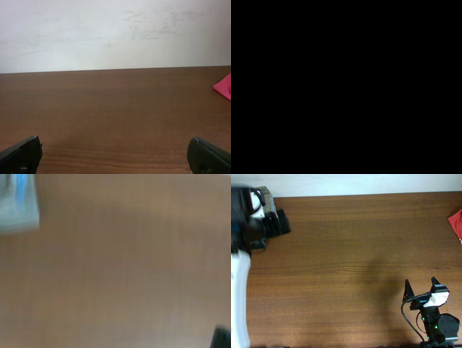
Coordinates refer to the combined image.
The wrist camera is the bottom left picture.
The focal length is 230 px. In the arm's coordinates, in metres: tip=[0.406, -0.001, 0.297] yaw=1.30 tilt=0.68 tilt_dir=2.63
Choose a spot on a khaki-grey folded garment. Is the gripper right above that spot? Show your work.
Khaki-grey folded garment: at (6, 208)
Spot straight below the gripper: (64, 313)
Gap right in the image ≈ -0.100 m
Gap up in the image ≈ 0.162 m
Image right, in the arm's axes = (cos(yaw), sin(yaw)) = (cos(1.30), sin(1.30)) = (0.267, 0.964)
Image up, in the arm's axes = (-sin(yaw), cos(yaw)) = (-0.964, 0.267)
Move = gap right × image right + gap up × image up = -0.100 × (0.267, 0.964) + 0.162 × (-0.964, 0.267) = (-0.183, -0.053) m
Goal = tip + move = (0.406, -0.001) + (-0.183, -0.053) = (0.223, -0.054) m
Distance to move = √((-0.183)² + (-0.053)²) = 0.191 m
Lined up (within 0.02 m)? 0.191 ≥ 0.02, so no
